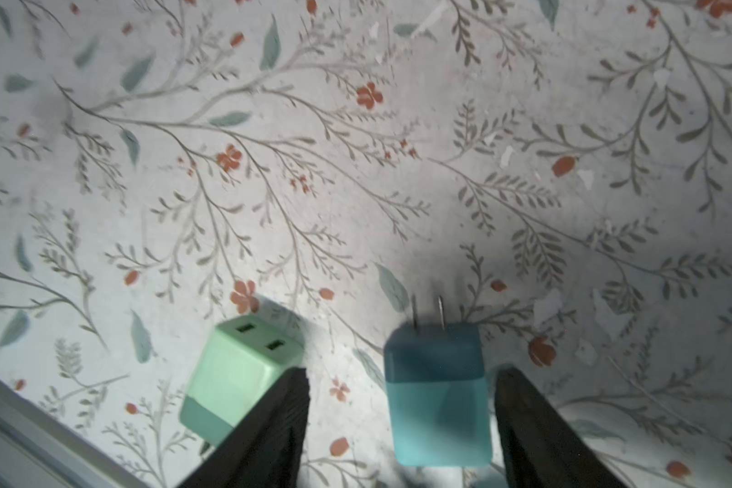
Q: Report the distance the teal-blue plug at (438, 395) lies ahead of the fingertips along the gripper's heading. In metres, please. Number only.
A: 0.014
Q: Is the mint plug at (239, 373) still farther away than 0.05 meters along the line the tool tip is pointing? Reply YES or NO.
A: NO.
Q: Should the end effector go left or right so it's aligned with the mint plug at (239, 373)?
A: left
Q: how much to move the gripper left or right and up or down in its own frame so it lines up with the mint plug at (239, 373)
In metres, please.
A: 0.078 to the left, 0.037 down
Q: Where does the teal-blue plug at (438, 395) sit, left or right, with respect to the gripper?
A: right
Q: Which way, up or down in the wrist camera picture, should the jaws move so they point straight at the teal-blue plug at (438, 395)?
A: down
